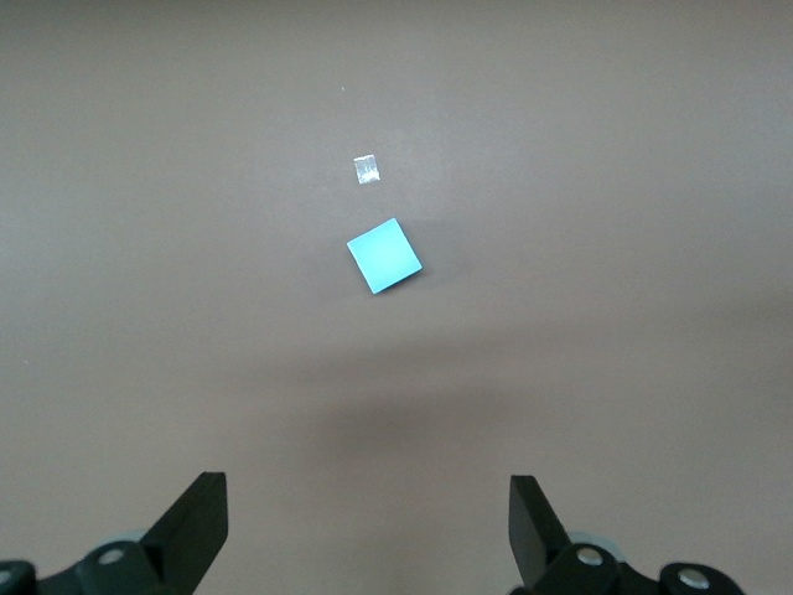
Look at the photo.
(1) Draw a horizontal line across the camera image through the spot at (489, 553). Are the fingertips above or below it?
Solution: above
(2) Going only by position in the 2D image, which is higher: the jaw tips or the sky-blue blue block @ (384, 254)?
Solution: the sky-blue blue block @ (384, 254)
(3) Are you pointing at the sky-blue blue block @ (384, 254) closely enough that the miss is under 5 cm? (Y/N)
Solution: N
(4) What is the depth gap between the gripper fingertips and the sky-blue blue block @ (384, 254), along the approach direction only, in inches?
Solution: about 14.8 in
